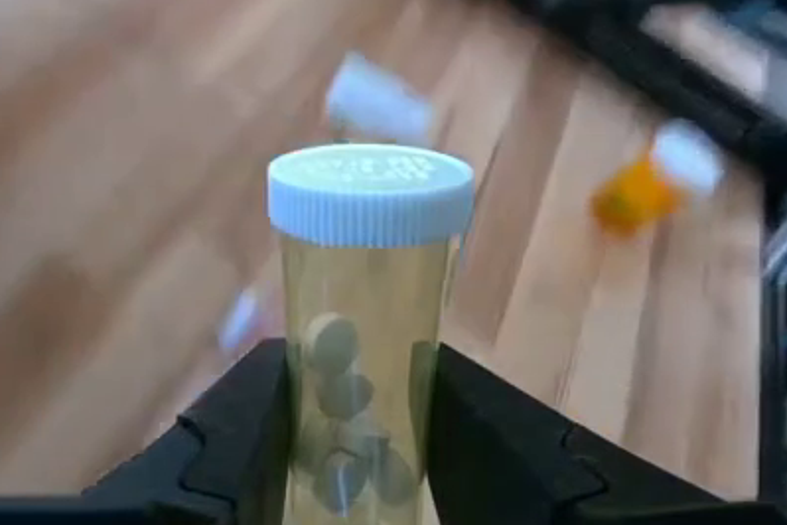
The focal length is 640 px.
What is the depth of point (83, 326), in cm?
28.4
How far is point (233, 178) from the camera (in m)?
0.350
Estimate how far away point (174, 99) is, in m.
0.362
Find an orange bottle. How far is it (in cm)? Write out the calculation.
Location: (671, 176)
Edges: (635, 162), (679, 206)
Span in pixels = sqrt((679 - 635)^2 + (206 - 162)^2) = 62 px
Physical span: about 3.9 cm
Distance = focal length * physical span / span in pixels = 640 * 3.9 / 62 = 40.3 cm
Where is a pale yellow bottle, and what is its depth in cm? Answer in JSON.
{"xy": [369, 204], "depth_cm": 7.5}
